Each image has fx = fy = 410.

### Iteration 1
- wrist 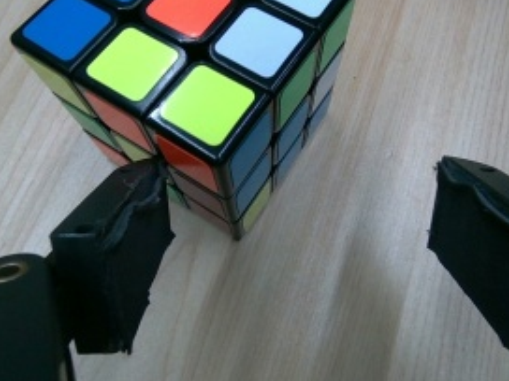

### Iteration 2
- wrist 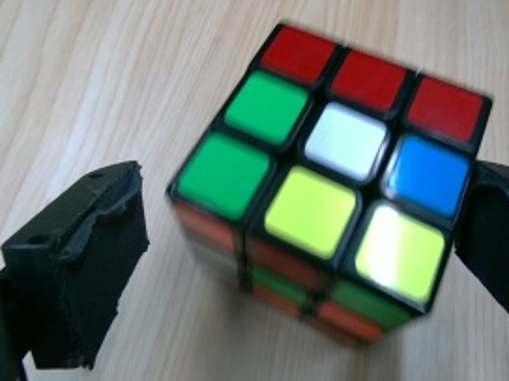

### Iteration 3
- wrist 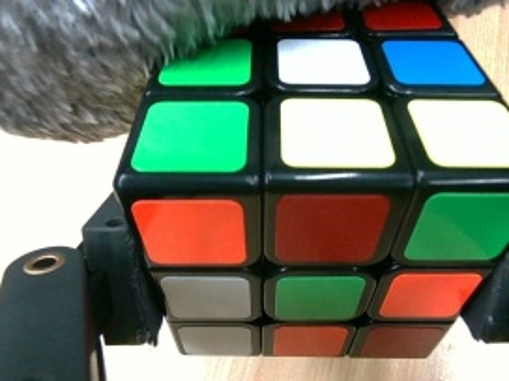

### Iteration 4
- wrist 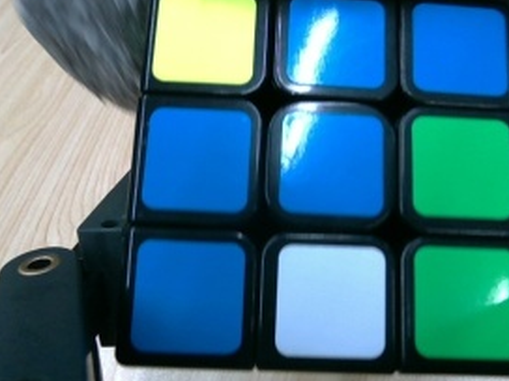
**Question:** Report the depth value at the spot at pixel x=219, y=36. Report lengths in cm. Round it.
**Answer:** About 7 centimeters.

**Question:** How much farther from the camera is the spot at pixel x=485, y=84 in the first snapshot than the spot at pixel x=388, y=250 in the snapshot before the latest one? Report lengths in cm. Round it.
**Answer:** 8 centimeters.

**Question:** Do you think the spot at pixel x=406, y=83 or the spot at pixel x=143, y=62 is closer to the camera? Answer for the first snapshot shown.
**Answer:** The spot at pixel x=143, y=62.

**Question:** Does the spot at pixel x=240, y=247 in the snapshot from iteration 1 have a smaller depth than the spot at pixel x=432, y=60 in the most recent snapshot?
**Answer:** No.

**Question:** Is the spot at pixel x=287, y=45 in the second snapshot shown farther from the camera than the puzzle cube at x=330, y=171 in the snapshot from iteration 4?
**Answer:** Yes.

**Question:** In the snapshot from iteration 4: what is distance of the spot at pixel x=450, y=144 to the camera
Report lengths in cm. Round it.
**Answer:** About 7 centimeters.

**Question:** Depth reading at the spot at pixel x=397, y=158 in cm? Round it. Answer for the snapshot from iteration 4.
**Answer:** About 7 centimeters.

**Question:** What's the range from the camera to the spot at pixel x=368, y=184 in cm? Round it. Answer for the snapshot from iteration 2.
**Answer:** About 8 centimeters.

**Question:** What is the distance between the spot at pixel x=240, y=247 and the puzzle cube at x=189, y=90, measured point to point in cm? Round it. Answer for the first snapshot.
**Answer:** About 6 centimeters.

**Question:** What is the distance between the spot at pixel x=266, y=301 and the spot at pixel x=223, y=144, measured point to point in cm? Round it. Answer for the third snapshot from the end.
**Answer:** About 6 centimeters.

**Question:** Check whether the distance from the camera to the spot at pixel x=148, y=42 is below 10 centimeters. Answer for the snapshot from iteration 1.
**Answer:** Yes.

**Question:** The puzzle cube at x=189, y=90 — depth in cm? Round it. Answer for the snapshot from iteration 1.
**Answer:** About 8 centimeters.

